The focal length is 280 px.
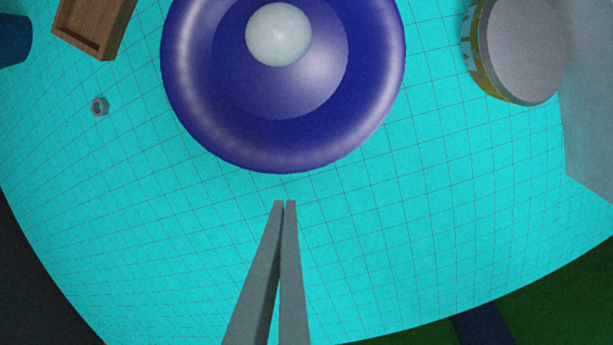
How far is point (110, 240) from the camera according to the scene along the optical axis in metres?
0.25

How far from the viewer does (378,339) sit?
0.47 m

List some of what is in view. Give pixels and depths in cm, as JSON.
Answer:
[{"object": "plate", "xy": [288, 100], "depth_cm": 18.7}, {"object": "ball", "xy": [279, 34], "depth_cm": 13.6}, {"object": "nut", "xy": [97, 106], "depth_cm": 19.6}, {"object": "can", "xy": [514, 49], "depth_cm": 13.3}]

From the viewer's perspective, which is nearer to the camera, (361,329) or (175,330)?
(361,329)

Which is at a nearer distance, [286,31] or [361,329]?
[286,31]

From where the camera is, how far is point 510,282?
0.795 ft

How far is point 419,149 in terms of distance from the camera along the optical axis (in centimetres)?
19.8

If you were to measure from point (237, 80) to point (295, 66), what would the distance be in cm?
4.2

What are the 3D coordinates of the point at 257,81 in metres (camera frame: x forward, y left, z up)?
(0.183, 0.034, 0.062)

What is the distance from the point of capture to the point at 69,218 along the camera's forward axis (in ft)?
0.82

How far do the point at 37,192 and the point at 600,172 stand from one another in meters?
0.59

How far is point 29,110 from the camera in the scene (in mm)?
203

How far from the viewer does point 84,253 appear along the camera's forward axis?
0.879ft

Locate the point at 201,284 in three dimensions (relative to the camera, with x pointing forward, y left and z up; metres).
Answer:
(0.262, 0.108, -0.115)

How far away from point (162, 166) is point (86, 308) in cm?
33.6

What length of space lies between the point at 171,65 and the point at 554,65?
268 mm

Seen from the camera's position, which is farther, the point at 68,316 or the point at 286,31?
the point at 68,316

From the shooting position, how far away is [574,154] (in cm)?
17.1
